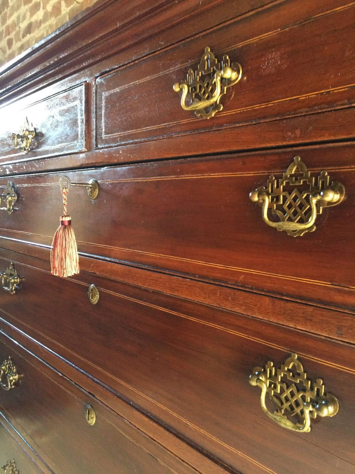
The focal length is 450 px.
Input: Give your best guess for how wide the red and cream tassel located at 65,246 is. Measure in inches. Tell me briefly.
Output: 1.4 inches or so.
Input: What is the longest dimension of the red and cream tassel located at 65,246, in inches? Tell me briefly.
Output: close to 4.9 inches
